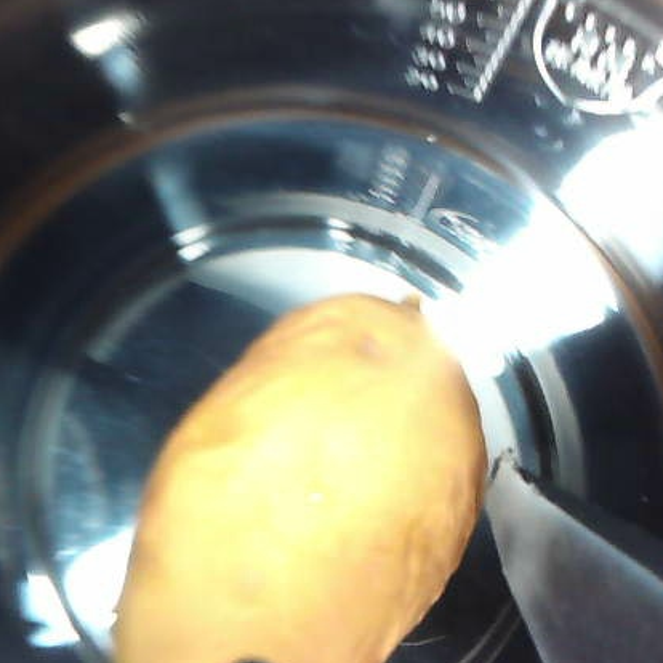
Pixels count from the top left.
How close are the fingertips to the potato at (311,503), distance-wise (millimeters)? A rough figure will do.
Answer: That's about 19 millimetres.
